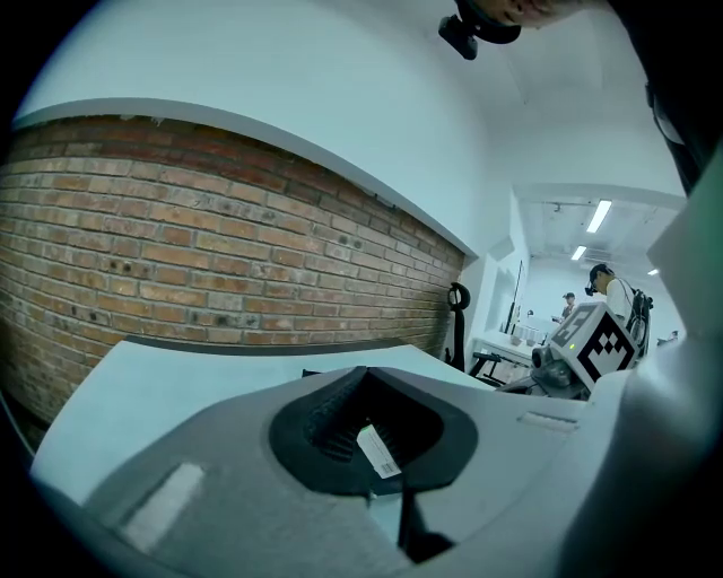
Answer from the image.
[INFO] distance camera to the spot at [507, 289]: 208.8 cm
[INFO] the spot at [417, 336] z distance from camera: 107.9 cm
[INFO] viewer distance to the spot at [244, 317]: 48.8 cm
[INFO] point-to-point distance the spot at [275, 136]–the spot at [244, 317]: 56.6 cm
